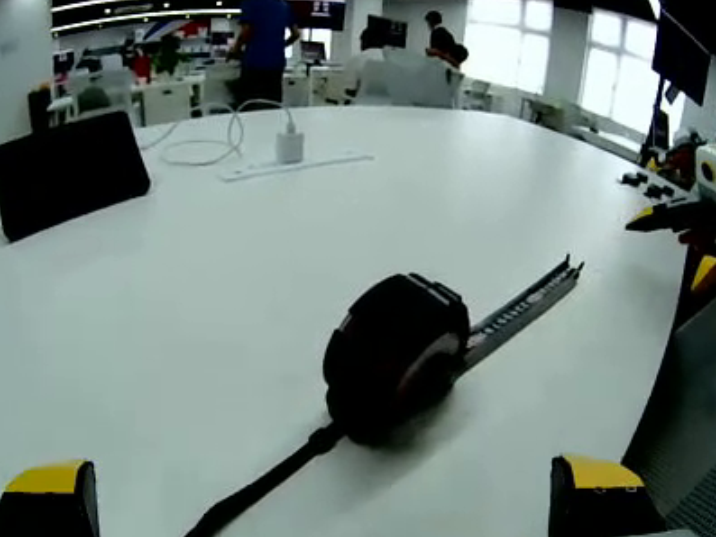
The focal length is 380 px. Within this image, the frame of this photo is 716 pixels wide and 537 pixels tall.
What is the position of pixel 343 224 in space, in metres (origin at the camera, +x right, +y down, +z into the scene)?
(-0.016, -0.050, 0.436)

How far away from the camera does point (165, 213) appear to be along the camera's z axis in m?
0.427

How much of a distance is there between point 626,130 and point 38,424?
587.3 centimetres

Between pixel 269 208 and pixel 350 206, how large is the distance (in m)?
0.102

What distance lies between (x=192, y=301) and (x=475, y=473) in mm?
242

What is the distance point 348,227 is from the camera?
42.7cm

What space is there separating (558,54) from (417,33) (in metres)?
2.747

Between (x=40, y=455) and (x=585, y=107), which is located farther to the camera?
(x=585, y=107)

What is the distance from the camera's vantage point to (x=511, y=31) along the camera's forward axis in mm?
4900

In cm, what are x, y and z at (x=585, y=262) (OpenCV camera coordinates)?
(28.6, -0.9, 42.3)

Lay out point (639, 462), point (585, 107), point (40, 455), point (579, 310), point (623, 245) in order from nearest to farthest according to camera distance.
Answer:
point (40, 455)
point (639, 462)
point (579, 310)
point (623, 245)
point (585, 107)

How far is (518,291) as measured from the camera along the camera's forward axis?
350 mm

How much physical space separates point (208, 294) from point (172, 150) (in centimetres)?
51.1

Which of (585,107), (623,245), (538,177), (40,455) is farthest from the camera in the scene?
(585,107)

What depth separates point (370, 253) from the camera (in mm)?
384

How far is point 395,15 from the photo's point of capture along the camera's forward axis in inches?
247.85

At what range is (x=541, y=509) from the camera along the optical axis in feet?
0.540

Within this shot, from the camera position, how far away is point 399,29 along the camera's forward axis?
12.147 feet

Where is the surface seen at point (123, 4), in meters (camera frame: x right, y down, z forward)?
(-3.794, -4.413, 4.328)

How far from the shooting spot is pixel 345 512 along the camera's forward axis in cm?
16.3

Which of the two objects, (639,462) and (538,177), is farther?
(538,177)

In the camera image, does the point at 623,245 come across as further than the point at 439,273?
Yes

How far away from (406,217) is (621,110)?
5.464 m
